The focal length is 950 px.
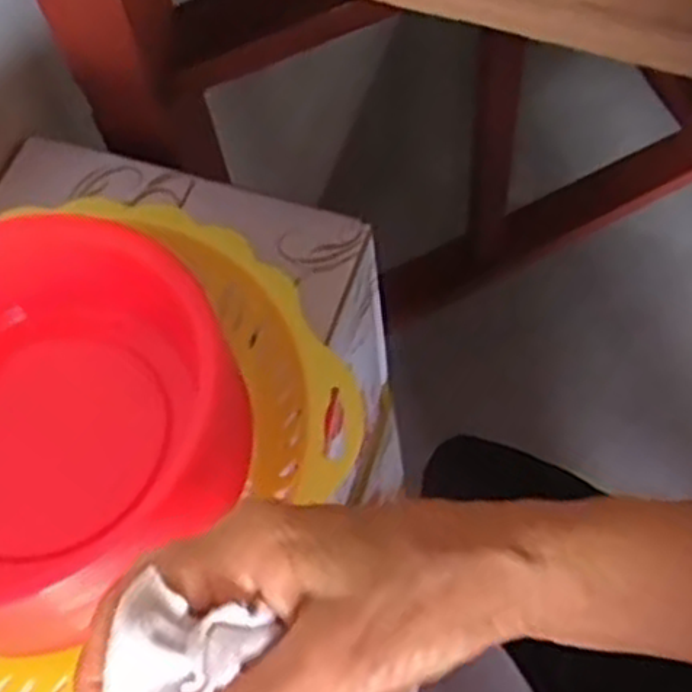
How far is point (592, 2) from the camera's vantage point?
1.085 feet

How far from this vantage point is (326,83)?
4.795ft

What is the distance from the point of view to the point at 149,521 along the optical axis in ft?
1.31

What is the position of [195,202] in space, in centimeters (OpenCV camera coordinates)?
(-9.0, -8.8, 59.0)

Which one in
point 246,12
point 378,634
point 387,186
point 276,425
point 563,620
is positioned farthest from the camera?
point 387,186

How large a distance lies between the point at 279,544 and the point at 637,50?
22.7cm

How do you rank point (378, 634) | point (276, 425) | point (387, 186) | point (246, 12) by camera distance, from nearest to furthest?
point (378, 634) → point (276, 425) → point (246, 12) → point (387, 186)

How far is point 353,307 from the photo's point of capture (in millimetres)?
608

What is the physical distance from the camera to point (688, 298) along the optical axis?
105.6 centimetres

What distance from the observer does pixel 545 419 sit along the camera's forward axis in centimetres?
105.7

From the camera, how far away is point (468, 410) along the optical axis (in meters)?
1.05

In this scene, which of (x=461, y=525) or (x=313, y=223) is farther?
(x=313, y=223)

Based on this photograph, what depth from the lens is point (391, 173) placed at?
1598 mm

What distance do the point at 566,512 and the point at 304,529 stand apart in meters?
0.08

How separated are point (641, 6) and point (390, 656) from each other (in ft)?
0.76

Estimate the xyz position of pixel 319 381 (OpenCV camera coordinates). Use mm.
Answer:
(-11, 16, 456)

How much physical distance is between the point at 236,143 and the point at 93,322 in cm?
120.0

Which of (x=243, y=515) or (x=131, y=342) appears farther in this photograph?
(x=131, y=342)

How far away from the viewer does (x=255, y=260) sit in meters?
0.49

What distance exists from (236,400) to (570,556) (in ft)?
0.66

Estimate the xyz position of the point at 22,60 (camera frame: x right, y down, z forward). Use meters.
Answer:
(-0.188, -0.169, 0.576)

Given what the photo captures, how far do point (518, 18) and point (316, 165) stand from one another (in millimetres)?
1280

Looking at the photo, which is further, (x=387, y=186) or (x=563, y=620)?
(x=387, y=186)
